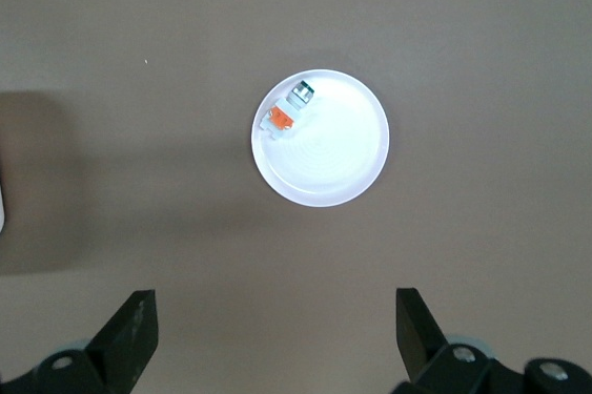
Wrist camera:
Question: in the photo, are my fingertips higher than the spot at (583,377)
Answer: Yes.

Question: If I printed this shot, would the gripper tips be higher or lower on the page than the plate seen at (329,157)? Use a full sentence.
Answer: The gripper tips are lower in the shot.

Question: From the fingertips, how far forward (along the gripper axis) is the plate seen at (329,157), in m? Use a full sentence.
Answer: Counting only the direction the gripper points, the plate seen at (329,157) is ahead of the jaw tips by 0.402 metres.

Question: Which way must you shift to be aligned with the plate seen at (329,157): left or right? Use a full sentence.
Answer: To reach the plate seen at (329,157), the hand has to go right.

